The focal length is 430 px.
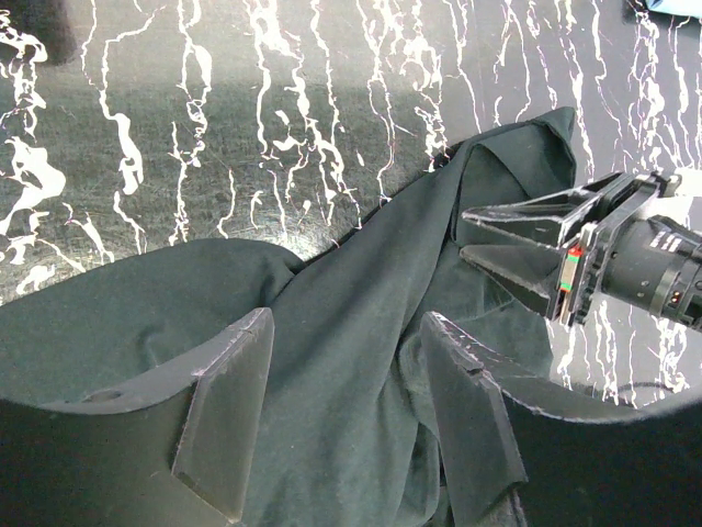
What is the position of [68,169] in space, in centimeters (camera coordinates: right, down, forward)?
(-17.9, -6.2, 26.7)

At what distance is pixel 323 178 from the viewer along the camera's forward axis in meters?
0.33

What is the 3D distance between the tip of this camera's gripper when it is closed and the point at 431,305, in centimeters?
17.8

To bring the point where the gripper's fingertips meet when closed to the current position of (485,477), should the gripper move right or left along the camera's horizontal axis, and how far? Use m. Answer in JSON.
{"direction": "right", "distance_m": 0.028}

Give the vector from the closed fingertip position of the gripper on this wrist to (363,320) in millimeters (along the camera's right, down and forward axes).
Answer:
(9, 16, 142)

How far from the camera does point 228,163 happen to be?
305mm

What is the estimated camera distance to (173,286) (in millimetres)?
290

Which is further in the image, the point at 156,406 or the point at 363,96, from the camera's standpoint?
the point at 363,96

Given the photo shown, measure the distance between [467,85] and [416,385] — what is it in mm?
268

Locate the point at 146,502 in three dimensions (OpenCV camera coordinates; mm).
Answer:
(-32, 36, 65)

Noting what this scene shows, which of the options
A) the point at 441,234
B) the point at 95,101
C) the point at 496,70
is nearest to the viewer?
the point at 95,101

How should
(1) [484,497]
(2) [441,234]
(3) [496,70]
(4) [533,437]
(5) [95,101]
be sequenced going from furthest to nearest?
1. (3) [496,70]
2. (2) [441,234]
3. (5) [95,101]
4. (1) [484,497]
5. (4) [533,437]

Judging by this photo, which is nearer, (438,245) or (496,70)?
(438,245)

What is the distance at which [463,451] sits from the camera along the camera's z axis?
0.10 metres

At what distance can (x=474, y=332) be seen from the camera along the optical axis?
1.078ft

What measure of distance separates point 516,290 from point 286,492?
22.0cm

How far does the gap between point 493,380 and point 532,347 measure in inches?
11.24

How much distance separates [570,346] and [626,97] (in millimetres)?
283

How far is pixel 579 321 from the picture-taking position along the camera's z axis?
30.1cm

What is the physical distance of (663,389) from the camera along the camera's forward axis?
1.621 ft

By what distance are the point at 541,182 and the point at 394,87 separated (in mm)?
152

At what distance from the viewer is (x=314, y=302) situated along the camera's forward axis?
11.58 inches

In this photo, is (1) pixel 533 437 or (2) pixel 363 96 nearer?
(1) pixel 533 437

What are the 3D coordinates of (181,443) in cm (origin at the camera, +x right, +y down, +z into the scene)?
(-2.9, 3.0, 7.2)

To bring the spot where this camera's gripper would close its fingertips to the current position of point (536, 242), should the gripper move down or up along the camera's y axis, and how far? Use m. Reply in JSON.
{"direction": "up", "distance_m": 0.036}

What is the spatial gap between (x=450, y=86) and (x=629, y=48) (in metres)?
0.25

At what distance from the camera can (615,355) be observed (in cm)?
46.2
